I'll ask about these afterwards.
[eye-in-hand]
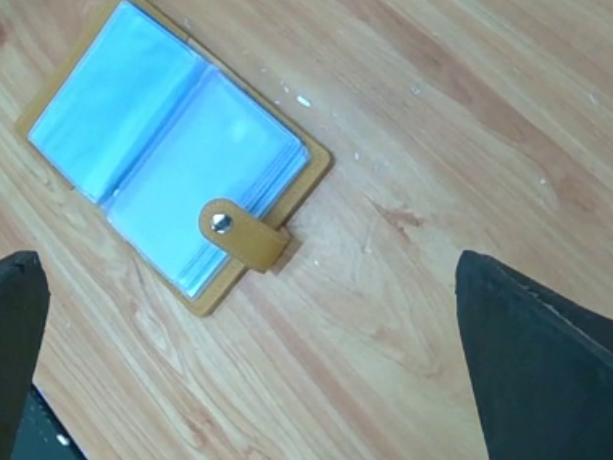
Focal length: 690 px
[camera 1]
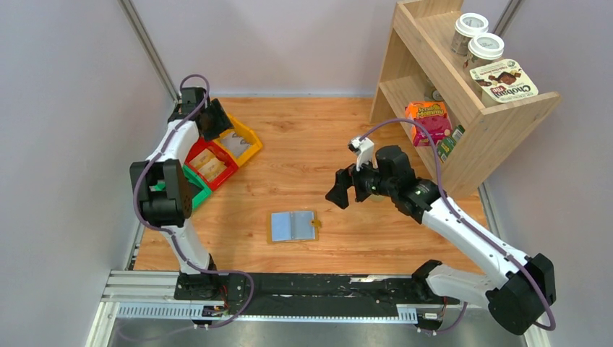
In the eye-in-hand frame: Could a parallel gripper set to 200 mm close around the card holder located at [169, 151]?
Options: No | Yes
Yes
